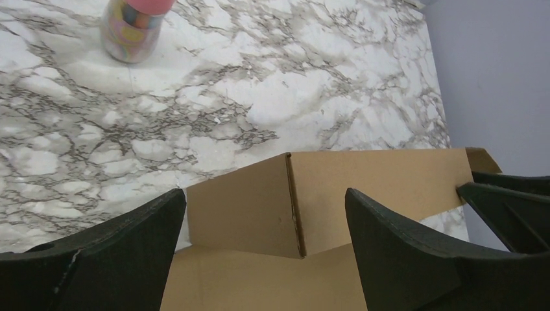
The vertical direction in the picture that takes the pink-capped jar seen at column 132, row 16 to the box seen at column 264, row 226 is down.
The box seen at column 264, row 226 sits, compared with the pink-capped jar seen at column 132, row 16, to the right in the photo.
